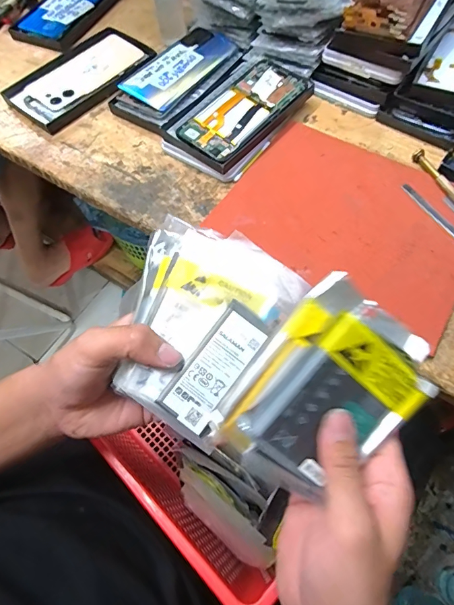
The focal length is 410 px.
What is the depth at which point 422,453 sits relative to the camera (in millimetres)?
760

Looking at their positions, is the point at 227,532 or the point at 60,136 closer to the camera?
the point at 227,532

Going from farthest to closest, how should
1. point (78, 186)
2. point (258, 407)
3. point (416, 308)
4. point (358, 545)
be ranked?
1. point (78, 186)
2. point (416, 308)
3. point (258, 407)
4. point (358, 545)

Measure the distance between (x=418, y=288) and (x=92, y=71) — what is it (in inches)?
19.51

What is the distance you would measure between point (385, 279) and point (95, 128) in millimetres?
389

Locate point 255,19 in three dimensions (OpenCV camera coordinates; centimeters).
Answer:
(3.6, -35.2, 50.9)

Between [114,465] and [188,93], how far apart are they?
16.67 inches

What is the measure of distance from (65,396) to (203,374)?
96 mm

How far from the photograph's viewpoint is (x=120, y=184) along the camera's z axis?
469 mm

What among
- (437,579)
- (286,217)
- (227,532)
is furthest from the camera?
(437,579)

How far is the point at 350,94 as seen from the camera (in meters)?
0.492

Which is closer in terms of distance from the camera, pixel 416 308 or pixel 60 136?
pixel 416 308

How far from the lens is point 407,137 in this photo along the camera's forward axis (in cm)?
47.5

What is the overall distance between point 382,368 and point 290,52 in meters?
0.418

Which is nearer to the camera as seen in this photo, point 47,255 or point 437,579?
point 437,579

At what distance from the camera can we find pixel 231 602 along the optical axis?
0.303 metres

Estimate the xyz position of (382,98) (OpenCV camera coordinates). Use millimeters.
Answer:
(180, -236, 473)

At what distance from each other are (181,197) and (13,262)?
36.55 inches

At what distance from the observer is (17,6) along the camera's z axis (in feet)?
1.998

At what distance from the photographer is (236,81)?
1.607 feet

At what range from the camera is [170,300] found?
0.284m

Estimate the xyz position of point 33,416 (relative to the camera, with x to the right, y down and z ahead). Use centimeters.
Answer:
(-14.0, 8.2, 29.6)

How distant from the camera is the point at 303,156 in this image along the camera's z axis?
46.3cm
